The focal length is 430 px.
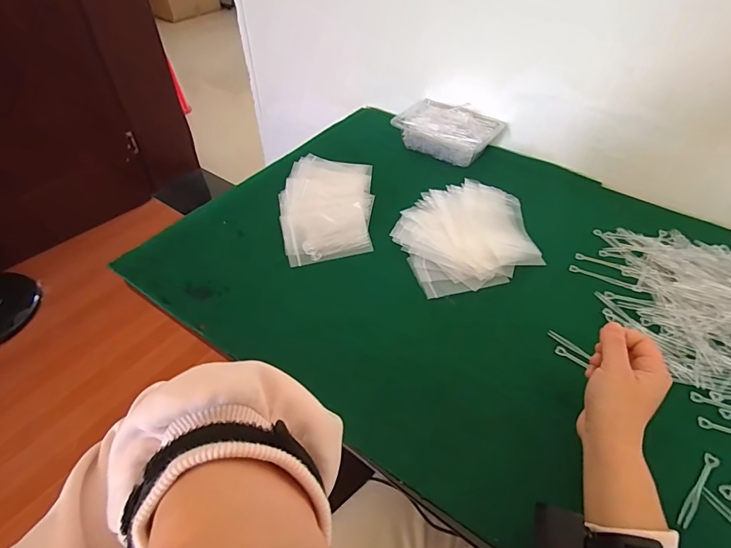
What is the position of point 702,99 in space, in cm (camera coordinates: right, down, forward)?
(50.5, -26.1, 64.7)

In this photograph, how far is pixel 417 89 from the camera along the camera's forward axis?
0.86 metres

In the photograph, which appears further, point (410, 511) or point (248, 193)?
point (248, 193)

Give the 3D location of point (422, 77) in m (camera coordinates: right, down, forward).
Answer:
(0.110, -0.384, 0.843)

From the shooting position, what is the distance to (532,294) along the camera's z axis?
0.57 metres

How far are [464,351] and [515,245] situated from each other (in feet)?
0.60

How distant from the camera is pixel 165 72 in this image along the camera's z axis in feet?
5.80

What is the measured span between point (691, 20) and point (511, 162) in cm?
29.4

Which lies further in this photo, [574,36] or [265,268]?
[574,36]

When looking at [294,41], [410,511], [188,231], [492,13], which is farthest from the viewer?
[294,41]

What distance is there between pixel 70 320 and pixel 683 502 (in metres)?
1.61

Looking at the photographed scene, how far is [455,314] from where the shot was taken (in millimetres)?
551

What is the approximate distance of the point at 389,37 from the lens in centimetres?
84.7

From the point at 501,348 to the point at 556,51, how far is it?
0.49 metres

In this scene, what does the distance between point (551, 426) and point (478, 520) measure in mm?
125

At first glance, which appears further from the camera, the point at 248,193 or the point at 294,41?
the point at 294,41

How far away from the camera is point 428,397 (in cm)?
51.4

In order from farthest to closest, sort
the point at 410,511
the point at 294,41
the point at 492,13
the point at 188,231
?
1. the point at 294,41
2. the point at 492,13
3. the point at 188,231
4. the point at 410,511

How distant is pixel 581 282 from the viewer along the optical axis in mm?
579

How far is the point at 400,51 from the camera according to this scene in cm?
84.8

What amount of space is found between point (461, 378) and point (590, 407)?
0.16 meters

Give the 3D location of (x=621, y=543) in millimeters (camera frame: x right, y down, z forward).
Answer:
(187, 196, 314)

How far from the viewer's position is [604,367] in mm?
386
